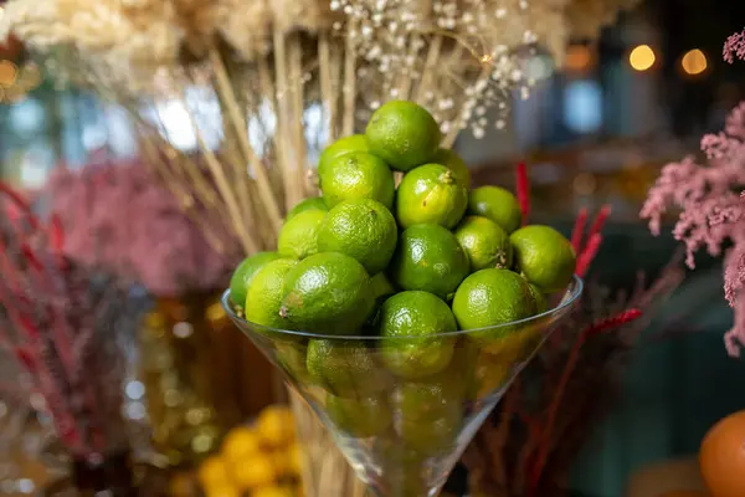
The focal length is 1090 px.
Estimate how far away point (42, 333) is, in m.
1.054
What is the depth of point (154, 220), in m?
1.269
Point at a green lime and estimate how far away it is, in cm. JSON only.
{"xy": [327, 295], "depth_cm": 71.2}
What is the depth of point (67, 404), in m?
1.072
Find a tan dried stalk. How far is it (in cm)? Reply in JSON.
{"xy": [242, 138], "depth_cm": 98.8}
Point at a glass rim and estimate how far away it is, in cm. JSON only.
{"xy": [560, 307], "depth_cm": 74.8}
